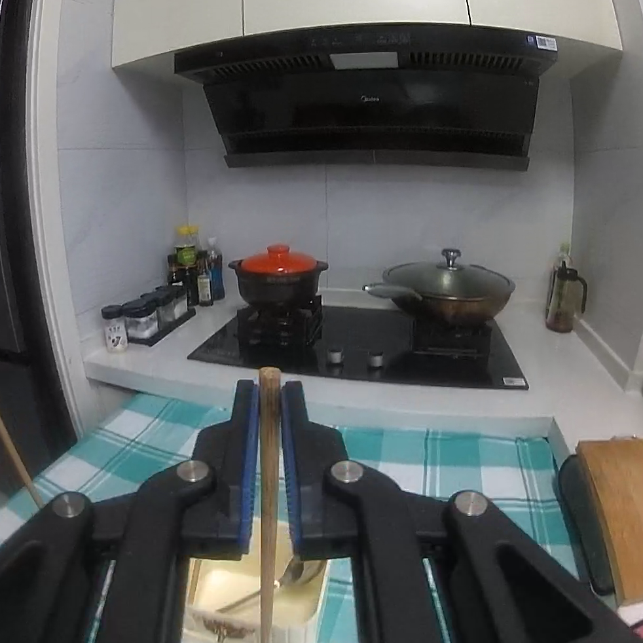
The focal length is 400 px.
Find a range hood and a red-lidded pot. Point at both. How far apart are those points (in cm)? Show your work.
Range hood: at (366, 93), depth ≈ 90.6 cm
Red-lidded pot: at (282, 276), depth ≈ 93.3 cm
Offset across the image ≈ 50.7 cm
Depth offset = 93.3 - 90.6 = 2.7 cm
Distance = √(offset across the image² + depth offset²) = √(50.7² + 2.7²) = 50.8 cm
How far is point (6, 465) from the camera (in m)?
1.162
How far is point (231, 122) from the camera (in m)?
1.055
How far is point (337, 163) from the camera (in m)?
1.153
